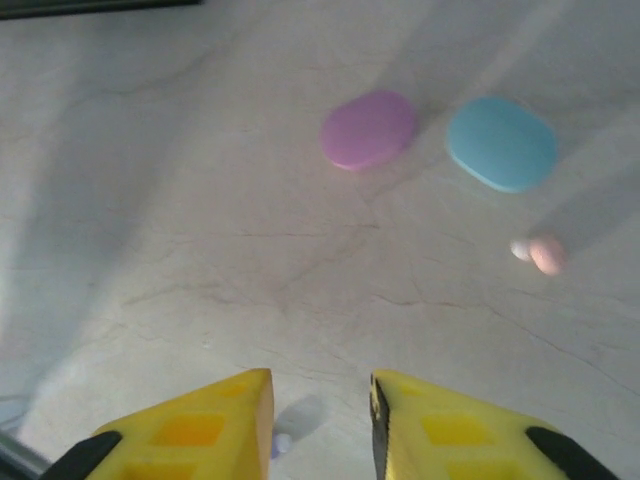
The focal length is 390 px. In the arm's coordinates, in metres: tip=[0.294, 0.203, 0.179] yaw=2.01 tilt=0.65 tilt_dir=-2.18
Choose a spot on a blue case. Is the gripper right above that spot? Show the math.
Blue case: pixel (501, 143)
Spot straight below the gripper: (413, 318)
Gap right in the picture ≈ 0.053 m
Gap up in the picture ≈ 0.099 m
Picture right, in the arm's axes = (cos(yaw), sin(yaw)) = (cos(2.01), sin(2.01)) = (-0.425, 0.905)
Picture up, in the arm's axes = (-sin(yaw), cos(yaw)) = (-0.905, -0.425)
Move = gap right × picture right + gap up × picture up = 0.053 × (-0.425, 0.905) + 0.099 × (-0.905, -0.425) = (-0.112, 0.006) m
New position = tip + move = (0.294, 0.203) + (-0.112, 0.006) = (0.182, 0.209) m
Distance to move = √((-0.112)² + 0.006²) = 0.112 m
Lined up (within 0.02 m)? 0.112 ≥ 0.02, so no
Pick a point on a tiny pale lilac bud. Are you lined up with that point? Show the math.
Tiny pale lilac bud: pixel (282, 443)
Spot straight below the gripper: (413, 318)
Gap right in the picture ≈ -0.093 m
Gap up in the picture ≈ -0.089 m
Picture right, in the arm's axes = (cos(yaw), sin(yaw)) = (cos(2.01), sin(2.01)) = (-0.425, 0.905)
Picture up, in the arm's axes = (-sin(yaw), cos(yaw)) = (-0.905, -0.425)
Move = gap right × picture right + gap up × picture up = -0.093 × (-0.425, 0.905) + (-0.089) × (-0.905, -0.425) = (0.120, -0.046) m
New position = tip + move = (0.294, 0.203) + (0.120, -0.046) = (0.414, 0.157) m
Distance to move = √(0.120² + (-0.046)²) = 0.129 m
Lined up (within 0.02 m)? 0.129 ≥ 0.02, so no
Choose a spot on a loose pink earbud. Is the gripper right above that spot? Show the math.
Loose pink earbud: pixel (543, 254)
Spot straight below the gripper: (413, 318)
Gap right in the picture ≈ 0.075 m
Gap up in the picture ≈ 0.039 m
Picture right, in the arm's axes = (cos(yaw), sin(yaw)) = (cos(2.01), sin(2.01)) = (-0.425, 0.905)
Picture up, in the arm's axes = (-sin(yaw), cos(yaw)) = (-0.905, -0.425)
Move = gap right × picture right + gap up × picture up = 0.075 × (-0.425, 0.905) + 0.039 × (-0.905, -0.425) = (-0.067, 0.051) m
New position = tip + move = (0.294, 0.203) + (-0.067, 0.051) = (0.227, 0.254) m
Distance to move = √((-0.067)² + 0.051²) = 0.084 m
Lined up (within 0.02 m)? 0.084 ≥ 0.02, so no
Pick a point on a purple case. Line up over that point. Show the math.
Purple case: pixel (368, 130)
Spot straight below the gripper: (413, 318)
Gap right in the picture ≈ -0.020 m
Gap up in the picture ≈ 0.115 m
Picture right, in the arm's axes = (cos(yaw), sin(yaw)) = (cos(2.01), sin(2.01)) = (-0.425, 0.905)
Picture up, in the arm's axes = (-sin(yaw), cos(yaw)) = (-0.905, -0.425)
Move = gap right × picture right + gap up × picture up = -0.020 × (-0.425, 0.905) + 0.115 × (-0.905, -0.425) = (-0.096, -0.067) m
New position = tip + move = (0.294, 0.203) + (-0.096, -0.067) = (0.198, 0.136) m
Distance to move = √((-0.096)² + (-0.067)²) = 0.117 m
Lined up before moving (within 0.02 m)? 0.117 ≥ 0.02, so no
